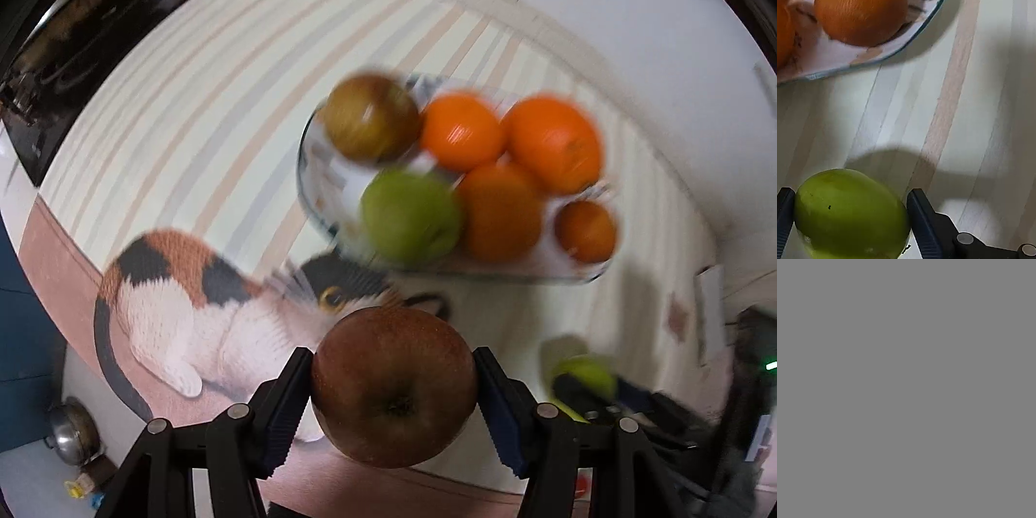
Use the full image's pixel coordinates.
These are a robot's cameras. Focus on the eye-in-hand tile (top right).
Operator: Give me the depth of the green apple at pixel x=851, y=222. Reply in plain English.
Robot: It's 8.7 cm away.
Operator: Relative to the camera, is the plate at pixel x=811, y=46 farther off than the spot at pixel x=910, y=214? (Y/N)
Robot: Y
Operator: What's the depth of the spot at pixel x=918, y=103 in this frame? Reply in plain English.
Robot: I'd estimate 15.3 cm.
